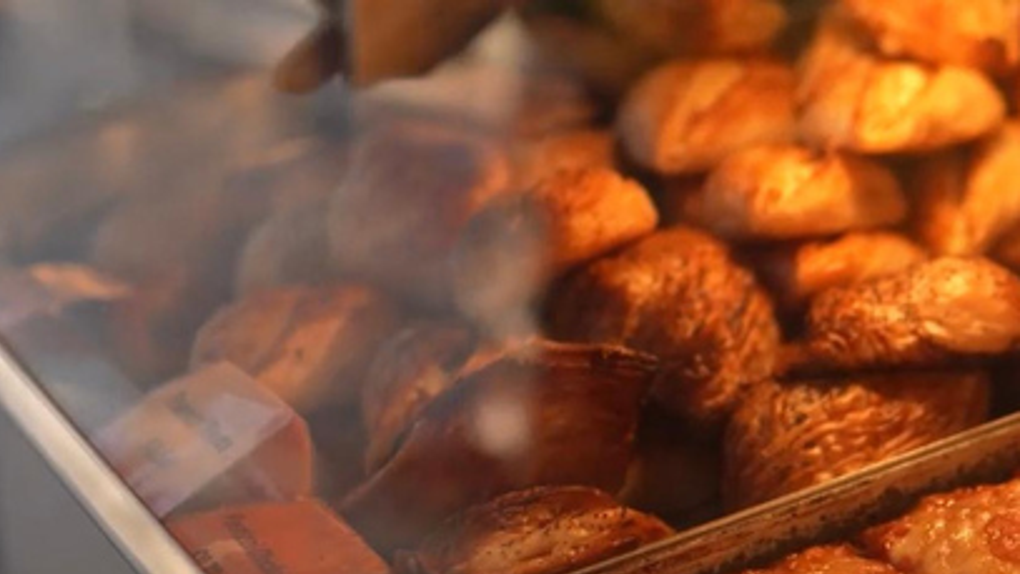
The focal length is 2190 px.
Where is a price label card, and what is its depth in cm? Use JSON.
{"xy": [209, 442], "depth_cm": 83.6}
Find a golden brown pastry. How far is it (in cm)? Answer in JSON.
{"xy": [507, 437], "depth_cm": 78.3}
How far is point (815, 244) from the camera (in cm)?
93.0
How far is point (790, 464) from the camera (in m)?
0.841
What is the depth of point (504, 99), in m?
0.983
